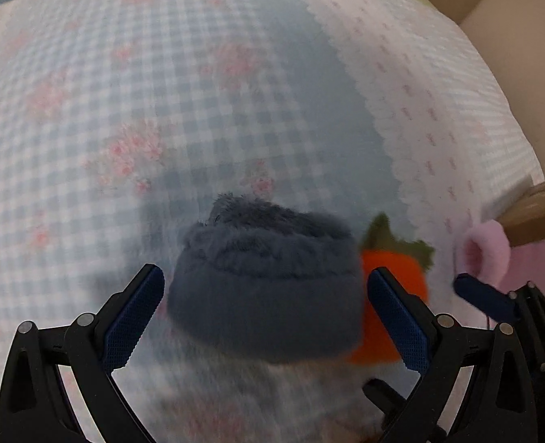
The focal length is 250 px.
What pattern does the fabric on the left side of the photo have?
It has a pale blue and white check with pink flowers scattered over it.
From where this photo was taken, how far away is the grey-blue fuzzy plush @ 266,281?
approx. 102 mm
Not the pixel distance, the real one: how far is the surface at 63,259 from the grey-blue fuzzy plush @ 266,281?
approx. 140 mm
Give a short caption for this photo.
Gripper reaching for a fuzzy toy on patterned fabric
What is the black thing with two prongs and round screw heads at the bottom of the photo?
A robot gripper
